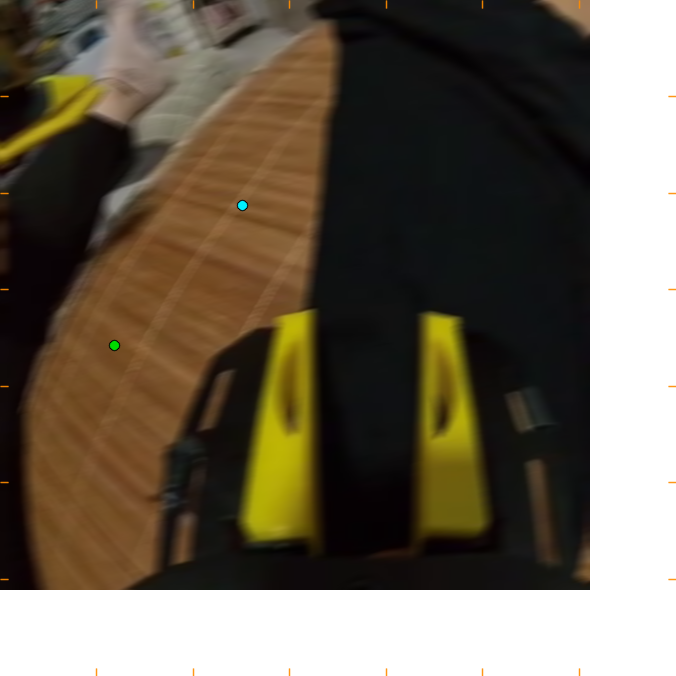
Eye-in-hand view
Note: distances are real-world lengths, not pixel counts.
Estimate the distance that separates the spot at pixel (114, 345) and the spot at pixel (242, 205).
approximately 17.3 cm
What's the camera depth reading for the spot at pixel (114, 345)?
approximately 30.1 cm
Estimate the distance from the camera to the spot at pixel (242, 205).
approximately 32.4 cm
